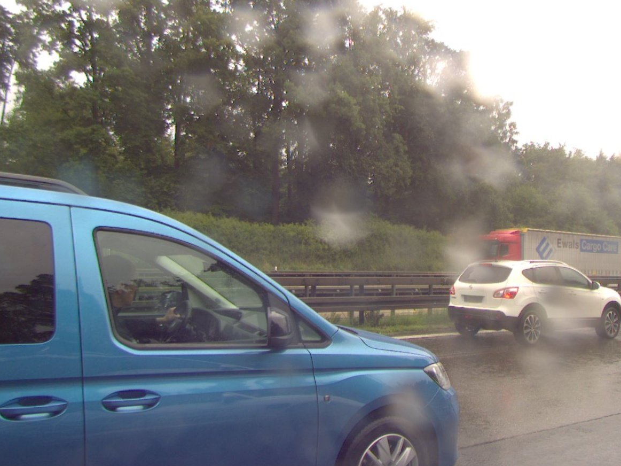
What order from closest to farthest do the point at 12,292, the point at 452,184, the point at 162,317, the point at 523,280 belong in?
the point at 12,292 → the point at 162,317 → the point at 523,280 → the point at 452,184

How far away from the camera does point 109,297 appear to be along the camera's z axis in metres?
2.22

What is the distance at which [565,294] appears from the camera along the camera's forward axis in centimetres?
1047

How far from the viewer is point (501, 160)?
69.5 m

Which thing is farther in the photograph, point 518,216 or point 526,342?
point 518,216

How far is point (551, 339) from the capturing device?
1021 centimetres

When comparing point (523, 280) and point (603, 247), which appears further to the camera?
point (603, 247)

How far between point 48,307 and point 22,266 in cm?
23

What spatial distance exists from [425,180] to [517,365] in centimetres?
5024

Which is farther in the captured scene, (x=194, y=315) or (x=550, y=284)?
(x=550, y=284)

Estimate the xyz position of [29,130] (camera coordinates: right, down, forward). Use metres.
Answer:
(-19.66, -6.87, 37.71)

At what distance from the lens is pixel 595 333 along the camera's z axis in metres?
10.9

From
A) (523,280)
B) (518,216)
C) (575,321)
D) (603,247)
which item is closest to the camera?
(523,280)

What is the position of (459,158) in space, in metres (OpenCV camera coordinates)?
(18.16, -8.57, 63.97)

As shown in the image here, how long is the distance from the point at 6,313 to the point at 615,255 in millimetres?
49950

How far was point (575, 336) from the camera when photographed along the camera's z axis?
1071 cm

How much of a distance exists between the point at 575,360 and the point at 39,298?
423 inches

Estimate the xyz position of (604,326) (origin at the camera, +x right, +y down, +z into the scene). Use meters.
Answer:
(6.37, 1.94, 11.17)

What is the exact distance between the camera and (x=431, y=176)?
57.2 m

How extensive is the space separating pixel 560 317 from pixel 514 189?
74130 millimetres

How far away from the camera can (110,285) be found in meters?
2.35

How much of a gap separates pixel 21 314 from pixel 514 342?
9.06 metres

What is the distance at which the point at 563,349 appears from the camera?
1037 cm
